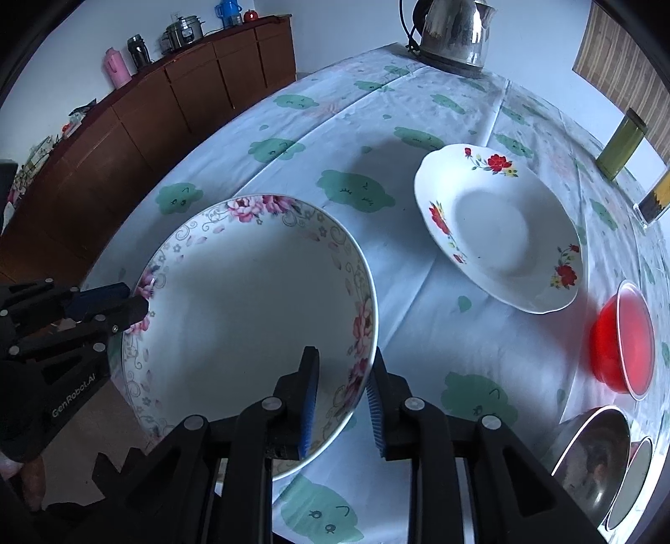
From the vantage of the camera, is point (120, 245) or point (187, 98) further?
point (187, 98)

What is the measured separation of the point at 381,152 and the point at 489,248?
143mm

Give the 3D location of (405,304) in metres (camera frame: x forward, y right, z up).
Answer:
(0.174, 0.047, -0.011)

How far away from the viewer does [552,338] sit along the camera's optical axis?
0.159 metres

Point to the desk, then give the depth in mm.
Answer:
[377, 126], 259 mm

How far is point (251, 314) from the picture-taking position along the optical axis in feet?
0.525

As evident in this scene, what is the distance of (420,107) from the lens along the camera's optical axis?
28.4 cm

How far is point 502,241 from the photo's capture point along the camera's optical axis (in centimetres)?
19.4

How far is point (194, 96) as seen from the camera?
1.191 metres

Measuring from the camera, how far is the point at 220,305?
163 millimetres

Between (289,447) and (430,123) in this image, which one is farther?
(430,123)

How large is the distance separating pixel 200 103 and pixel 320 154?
182.7cm

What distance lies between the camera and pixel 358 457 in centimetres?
13.6

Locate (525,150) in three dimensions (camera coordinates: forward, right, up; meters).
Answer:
(0.257, 0.270, 0.198)

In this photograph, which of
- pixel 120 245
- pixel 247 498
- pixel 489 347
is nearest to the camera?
pixel 247 498

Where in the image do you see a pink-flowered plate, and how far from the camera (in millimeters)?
(251, 310), 161 millimeters

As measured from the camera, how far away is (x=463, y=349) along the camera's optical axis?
161 mm

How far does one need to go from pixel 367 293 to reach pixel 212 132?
2093 millimetres

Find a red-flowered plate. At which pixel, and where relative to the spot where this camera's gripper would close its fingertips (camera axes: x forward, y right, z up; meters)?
(498, 230), offset (0.069, 0.146, 0.089)

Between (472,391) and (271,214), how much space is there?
0.591 ft
